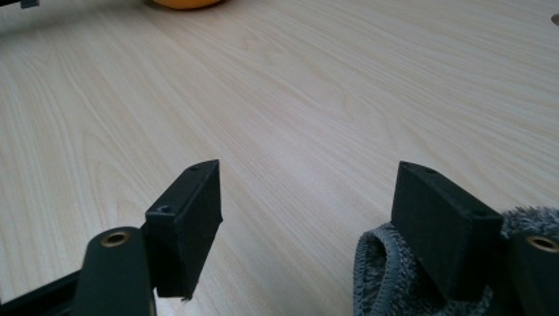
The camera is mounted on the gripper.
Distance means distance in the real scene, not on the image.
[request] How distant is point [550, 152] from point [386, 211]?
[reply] about 12.4 cm
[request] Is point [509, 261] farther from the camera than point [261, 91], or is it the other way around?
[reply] point [261, 91]
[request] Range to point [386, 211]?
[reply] about 16.7 cm
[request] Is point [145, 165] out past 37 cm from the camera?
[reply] no
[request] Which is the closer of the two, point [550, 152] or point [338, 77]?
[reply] point [550, 152]
